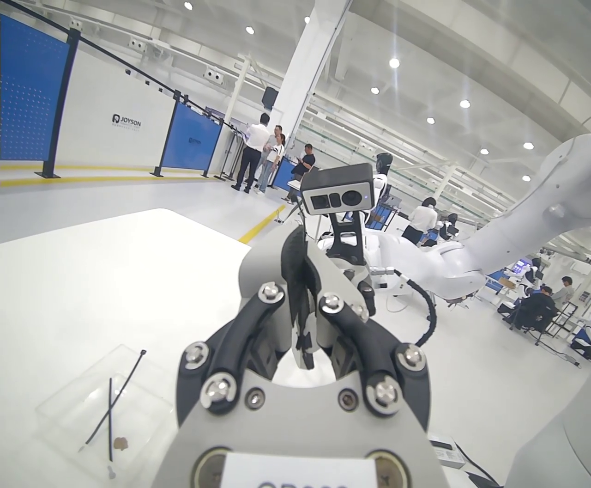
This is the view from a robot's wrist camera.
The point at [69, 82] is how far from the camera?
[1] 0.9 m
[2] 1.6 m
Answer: 2
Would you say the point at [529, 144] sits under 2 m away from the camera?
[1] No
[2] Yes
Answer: 1
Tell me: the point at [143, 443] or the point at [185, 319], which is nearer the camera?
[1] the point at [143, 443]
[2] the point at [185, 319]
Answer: 1
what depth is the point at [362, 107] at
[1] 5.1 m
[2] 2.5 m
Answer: 1
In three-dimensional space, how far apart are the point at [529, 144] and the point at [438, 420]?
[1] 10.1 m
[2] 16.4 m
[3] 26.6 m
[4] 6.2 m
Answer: 4
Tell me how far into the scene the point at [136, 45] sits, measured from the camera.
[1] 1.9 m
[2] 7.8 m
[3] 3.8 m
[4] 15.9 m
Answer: 3
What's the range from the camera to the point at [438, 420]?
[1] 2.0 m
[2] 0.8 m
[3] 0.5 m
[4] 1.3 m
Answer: 4
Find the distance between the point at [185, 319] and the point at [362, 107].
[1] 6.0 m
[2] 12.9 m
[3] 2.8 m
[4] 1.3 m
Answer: 1
